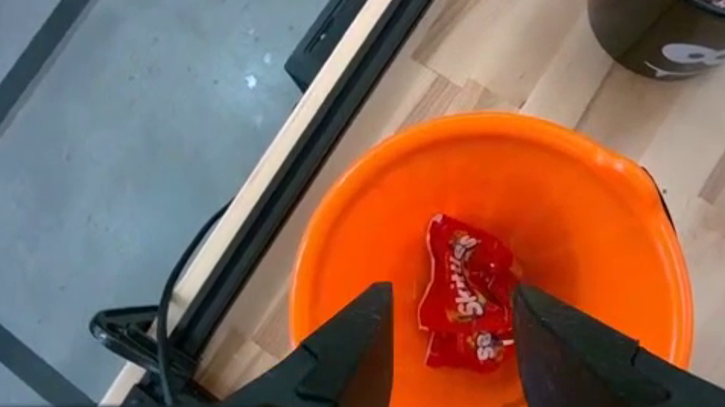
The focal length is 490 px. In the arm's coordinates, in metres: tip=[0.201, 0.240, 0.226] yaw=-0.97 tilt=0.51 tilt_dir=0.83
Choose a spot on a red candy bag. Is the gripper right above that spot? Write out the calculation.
Red candy bag: pixel (464, 306)
Where the gripper would land: (468, 295)
Gap right in the image ~ -0.003 m
Gap up in the image ~ -0.006 m
Image right, in the arm's axes = (cos(yaw), sin(yaw)) = (cos(-0.97), sin(-0.97)) = (0.565, -0.825)
Image up, in the arm's axes = (-sin(yaw), cos(yaw)) = (0.825, 0.565)
Move = gap right * image right + gap up * image up = -0.003 * (0.565, -0.825) + (-0.006) * (0.825, 0.565) = (-0.007, -0.001) m
New position = tip + move = (0.201, 0.240) + (-0.007, -0.001) = (0.194, 0.239) m
Distance to move = sqrt((-0.007)**2 + (-0.001)**2) = 0.007 m
Lined up (within 0.02 m)? 0.007 < 0.02, so yes
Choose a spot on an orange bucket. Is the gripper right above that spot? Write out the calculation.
Orange bucket: pixel (505, 170)
Where the gripper would land: (468, 295)
Gap right in the image ~ 0.020 m
Gap up in the image ~ 0.061 m
Image right, in the arm's axes = (cos(yaw), sin(yaw)) = (cos(-0.97), sin(-0.97)) = (0.565, -0.825)
Image up, in the arm's axes = (-sin(yaw), cos(yaw)) = (0.825, 0.565)
Move = gap right * image right + gap up * image up = 0.020 * (0.565, -0.825) + 0.061 * (0.825, 0.565) = (0.062, 0.018) m
New position = tip + move = (0.201, 0.240) + (0.062, 0.018) = (0.263, 0.258) m
Distance to move = sqrt(0.062**2 + 0.018**2) = 0.065 m
Lined up (within 0.02 m)? 0.065 >= 0.02, so no
